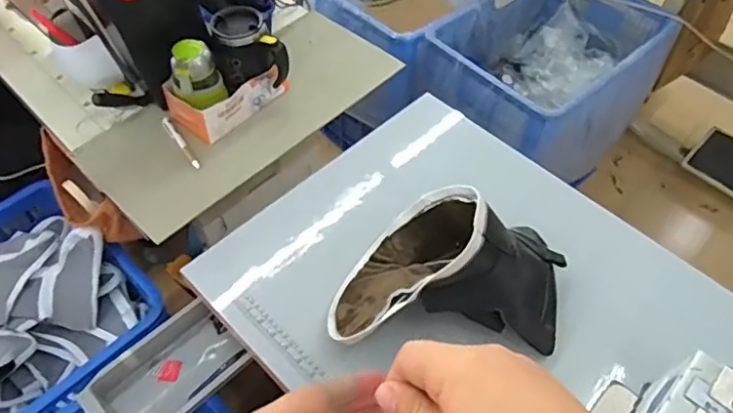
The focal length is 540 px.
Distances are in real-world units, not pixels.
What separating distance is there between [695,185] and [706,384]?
1.522 metres

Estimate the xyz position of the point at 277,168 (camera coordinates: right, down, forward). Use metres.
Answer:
(-0.180, -0.077, 1.097)

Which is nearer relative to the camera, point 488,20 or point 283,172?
point 283,172

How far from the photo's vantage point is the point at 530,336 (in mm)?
688

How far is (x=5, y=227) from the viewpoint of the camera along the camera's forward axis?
3.427 feet

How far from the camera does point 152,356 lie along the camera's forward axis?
768 mm

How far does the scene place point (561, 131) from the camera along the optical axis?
1234 millimetres

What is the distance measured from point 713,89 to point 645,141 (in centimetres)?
30.9

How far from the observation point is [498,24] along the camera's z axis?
159.9cm

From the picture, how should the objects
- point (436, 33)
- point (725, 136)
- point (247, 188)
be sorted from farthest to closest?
1. point (725, 136)
2. point (436, 33)
3. point (247, 188)

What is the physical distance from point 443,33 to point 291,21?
0.465 meters

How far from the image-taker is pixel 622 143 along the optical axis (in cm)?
194.3

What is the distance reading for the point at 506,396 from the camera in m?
0.226

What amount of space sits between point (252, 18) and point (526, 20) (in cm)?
109.0

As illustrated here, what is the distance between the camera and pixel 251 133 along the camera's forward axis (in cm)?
91.3

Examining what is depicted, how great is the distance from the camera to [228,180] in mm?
847

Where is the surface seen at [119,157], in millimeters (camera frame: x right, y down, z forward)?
(-397, -78, 874)

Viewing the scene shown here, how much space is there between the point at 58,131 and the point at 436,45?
857 millimetres

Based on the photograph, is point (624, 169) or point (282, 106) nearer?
point (282, 106)

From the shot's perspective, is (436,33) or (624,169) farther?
(624,169)

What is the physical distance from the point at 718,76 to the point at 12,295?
6.991ft

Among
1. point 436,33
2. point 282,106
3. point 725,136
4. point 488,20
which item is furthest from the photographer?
point 725,136

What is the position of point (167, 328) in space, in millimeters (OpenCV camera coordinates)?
(-282, 172, 770)
